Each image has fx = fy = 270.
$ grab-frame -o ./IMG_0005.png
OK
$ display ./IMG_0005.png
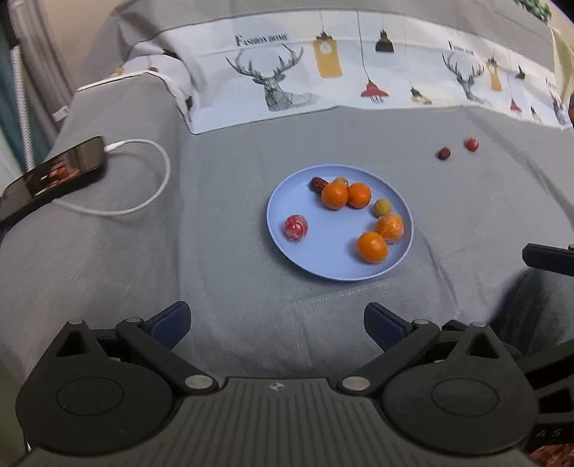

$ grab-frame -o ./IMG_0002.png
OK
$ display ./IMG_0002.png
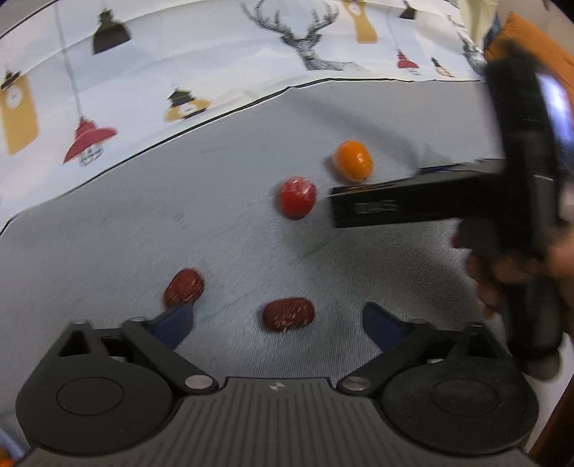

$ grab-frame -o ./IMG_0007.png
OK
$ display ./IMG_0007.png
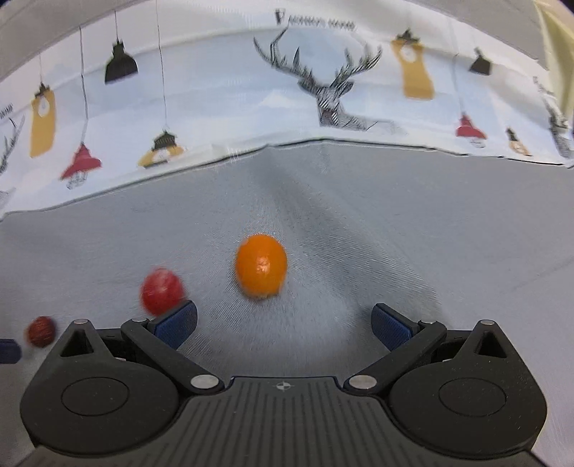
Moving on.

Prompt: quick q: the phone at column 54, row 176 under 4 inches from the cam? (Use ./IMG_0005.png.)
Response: No.

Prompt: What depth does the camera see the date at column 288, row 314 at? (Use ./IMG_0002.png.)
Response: 6.3 inches.

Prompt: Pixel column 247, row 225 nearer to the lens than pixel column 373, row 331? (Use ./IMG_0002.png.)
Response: No.

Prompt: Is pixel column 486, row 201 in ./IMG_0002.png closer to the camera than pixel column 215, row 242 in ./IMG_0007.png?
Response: Yes.

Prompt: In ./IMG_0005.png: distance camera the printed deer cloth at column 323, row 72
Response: 22.1 inches.

